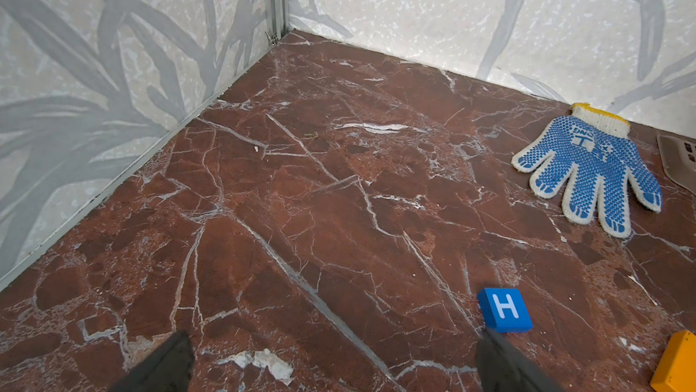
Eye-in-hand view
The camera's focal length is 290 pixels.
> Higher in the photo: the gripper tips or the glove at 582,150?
the glove at 582,150
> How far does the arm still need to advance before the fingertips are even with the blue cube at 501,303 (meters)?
0.11 meters
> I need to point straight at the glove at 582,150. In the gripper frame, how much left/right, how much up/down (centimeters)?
33 centimeters to the right; 5 centimeters down
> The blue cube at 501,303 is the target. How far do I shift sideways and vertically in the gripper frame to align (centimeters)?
14 centimeters to the right; 10 centimeters down
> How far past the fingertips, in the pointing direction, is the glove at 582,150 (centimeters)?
29 centimeters
